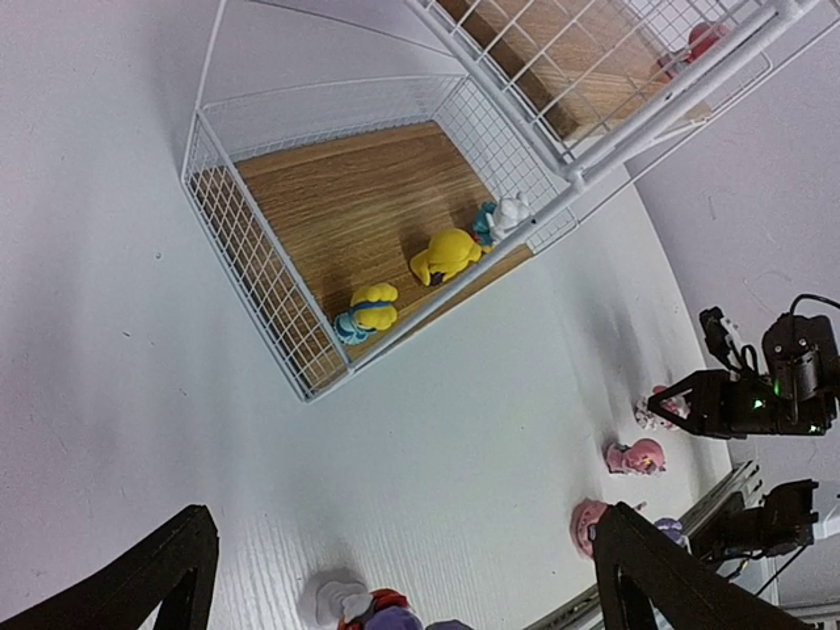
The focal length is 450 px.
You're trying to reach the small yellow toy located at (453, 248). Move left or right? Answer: Looks like right.
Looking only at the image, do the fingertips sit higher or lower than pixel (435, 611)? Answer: In the image, the fingertips appear higher than pixel (435, 611).
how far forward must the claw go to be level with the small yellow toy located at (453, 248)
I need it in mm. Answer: The small yellow toy located at (453, 248): 264 mm.
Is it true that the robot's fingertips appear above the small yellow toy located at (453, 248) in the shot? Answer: No.
